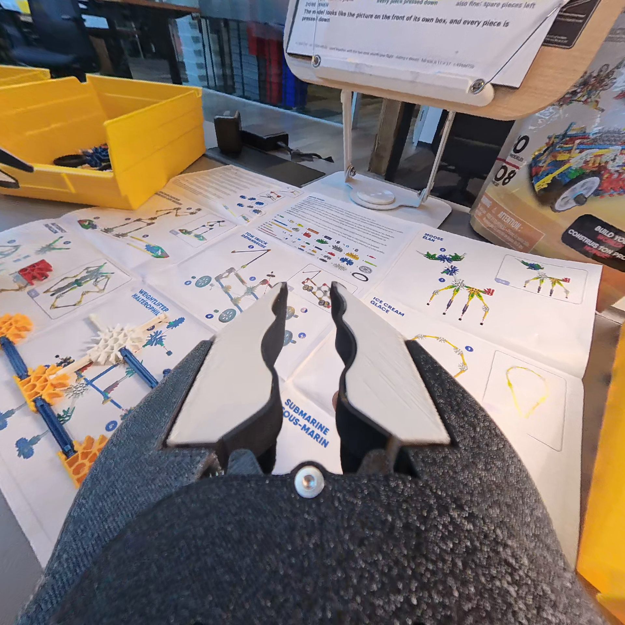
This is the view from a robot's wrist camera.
Q: which of the black block at <230, 131> and the spot at pixel <454, 96> does the camera see from farther away
A: black block at <230, 131>
Q: the depth at the small red connector at <35, 270> in millimeters? Just the number.
A: 258
Q: Check: the toy set box at <558, 175> nearer than 200 millimeters to camera?
A: No.
Q: What is the distance between the camera and the spot at pixel <74, 47> in millimeters? Just the number.
A: 2411
Q: Not the pixel distance, the real one: how far is the white document stand at <379, 196> from the black block at <230, 131> in millimeters? Just the number.
A: 341
Q: What's the depth to the white document stand at <379, 196> in millimeters? Just the number.
A: 427
Q: How far off is the spot at pixel <505, 456> from whoever took this picture in millimeters? Just the number.
A: 60
Q: What depth does the camera see the spot at pixel <51, 59> at in millimeters? Just the number.
A: 2321
